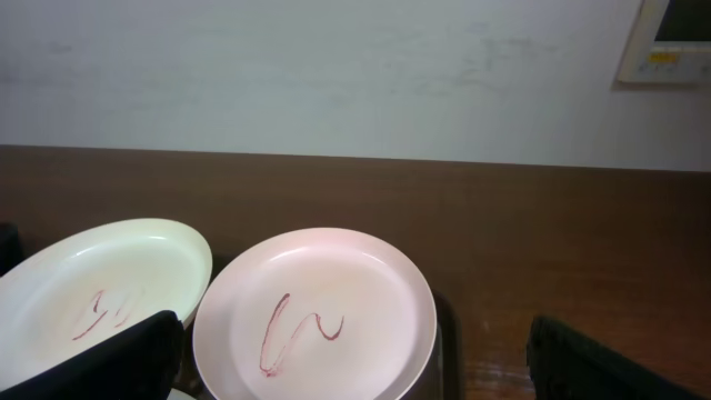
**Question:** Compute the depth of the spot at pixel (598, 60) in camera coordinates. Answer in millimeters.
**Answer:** 473 mm

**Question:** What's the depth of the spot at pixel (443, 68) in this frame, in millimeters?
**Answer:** 501 mm

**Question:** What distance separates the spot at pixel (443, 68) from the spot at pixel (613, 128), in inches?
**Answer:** 10.3 in

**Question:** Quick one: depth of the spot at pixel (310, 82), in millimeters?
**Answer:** 531 mm

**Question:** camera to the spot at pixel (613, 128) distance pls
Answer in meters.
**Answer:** 0.514 m

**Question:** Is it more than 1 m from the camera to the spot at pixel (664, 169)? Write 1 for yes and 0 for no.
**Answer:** 0

